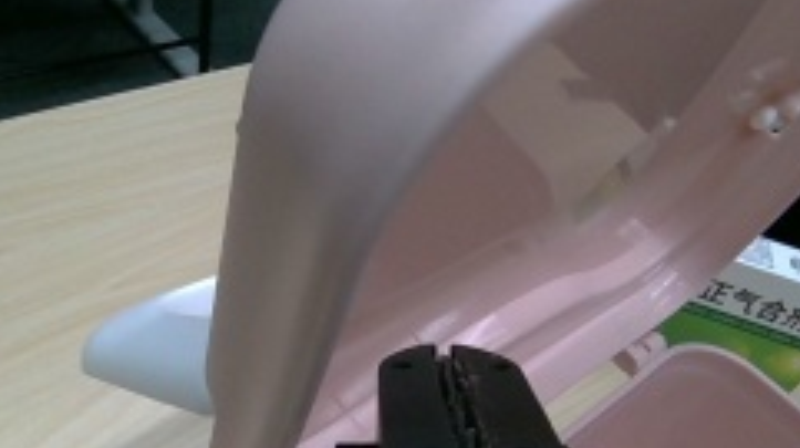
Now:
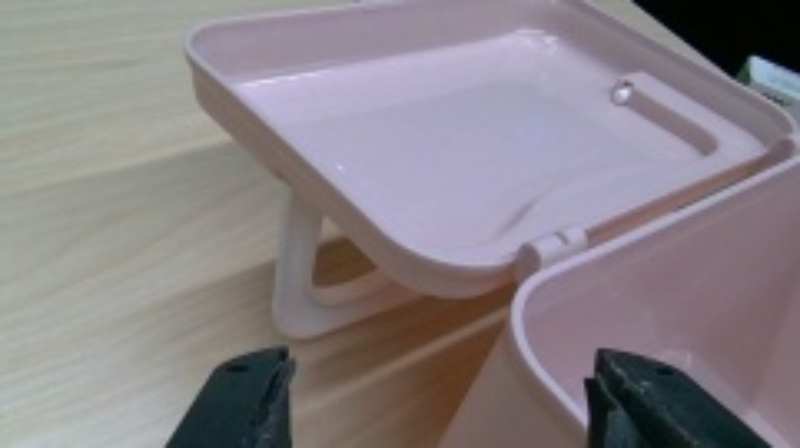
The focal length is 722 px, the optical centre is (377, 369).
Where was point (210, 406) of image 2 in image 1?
on the gripper
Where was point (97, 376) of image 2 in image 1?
out of view
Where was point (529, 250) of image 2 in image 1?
out of view
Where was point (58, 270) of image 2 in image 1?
out of view
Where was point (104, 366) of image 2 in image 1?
out of view
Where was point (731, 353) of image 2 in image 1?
out of view
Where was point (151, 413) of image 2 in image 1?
out of view
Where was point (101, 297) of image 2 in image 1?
out of view
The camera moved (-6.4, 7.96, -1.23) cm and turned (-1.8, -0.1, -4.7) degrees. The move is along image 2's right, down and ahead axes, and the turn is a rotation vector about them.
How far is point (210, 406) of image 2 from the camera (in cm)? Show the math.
Same point in image 1: it moves with the camera, so can't triangulate
Depth by eye ~ 8.7 cm
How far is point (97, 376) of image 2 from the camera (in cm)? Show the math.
Same point in image 1: out of view, so can't triangulate
Depth by eye ~ 28.5 cm
